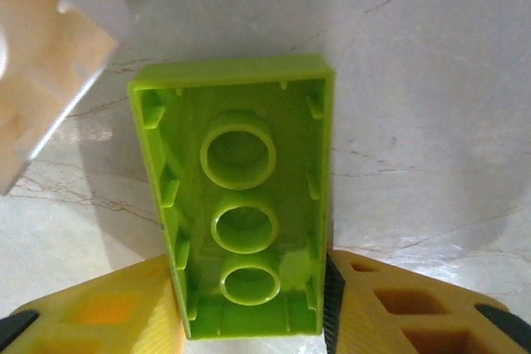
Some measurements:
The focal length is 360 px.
> If air were blown at the cream lego at (21, 50) from the photo's middle outward, which way would the cream lego at (21, 50) be pushed, right or left?
left
> In this frame rotated by 180 degrees, is the cream lego at (21, 50) to the left or right of the lime green lego at (240, 189)?
right
> In a depth map where nearer surfaces are rendered brighter, which of the lime green lego at (240, 189) or the cream lego at (21, 50) would appear darker?
the lime green lego
